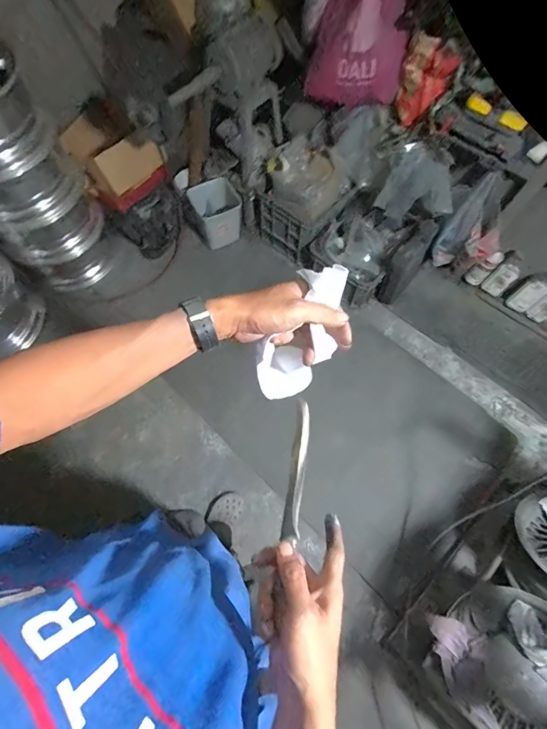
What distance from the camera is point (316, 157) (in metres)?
1.425

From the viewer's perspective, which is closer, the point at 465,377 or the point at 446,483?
the point at 446,483

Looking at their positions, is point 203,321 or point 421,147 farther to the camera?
point 421,147

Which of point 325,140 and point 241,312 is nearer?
point 241,312

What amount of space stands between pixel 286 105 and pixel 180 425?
135.0 cm

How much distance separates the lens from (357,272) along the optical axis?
146.3cm

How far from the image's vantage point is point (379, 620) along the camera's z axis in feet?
3.608

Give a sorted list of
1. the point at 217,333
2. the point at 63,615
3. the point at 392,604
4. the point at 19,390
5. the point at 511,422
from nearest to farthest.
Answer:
the point at 63,615, the point at 19,390, the point at 217,333, the point at 392,604, the point at 511,422

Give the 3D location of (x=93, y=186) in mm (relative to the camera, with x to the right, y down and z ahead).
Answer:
(-780, -771, 1483)

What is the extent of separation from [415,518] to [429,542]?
0.268 ft

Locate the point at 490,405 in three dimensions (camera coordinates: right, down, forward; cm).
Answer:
(89.1, 16.7, 140.6)

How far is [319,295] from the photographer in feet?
1.255

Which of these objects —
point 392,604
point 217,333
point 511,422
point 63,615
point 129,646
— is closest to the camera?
point 63,615

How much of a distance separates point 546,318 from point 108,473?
6.138ft

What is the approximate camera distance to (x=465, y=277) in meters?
1.566

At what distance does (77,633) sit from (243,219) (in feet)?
5.273

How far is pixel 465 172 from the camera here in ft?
4.066

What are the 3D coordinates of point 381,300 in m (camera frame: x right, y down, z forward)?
(0.488, -0.289, 1.543)

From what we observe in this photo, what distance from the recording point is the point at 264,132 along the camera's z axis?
1430mm

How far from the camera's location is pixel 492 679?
2.806 feet

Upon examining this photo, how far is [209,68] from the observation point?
125.1cm

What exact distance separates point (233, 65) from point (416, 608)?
6.584 ft

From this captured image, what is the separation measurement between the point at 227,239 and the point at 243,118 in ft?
1.596
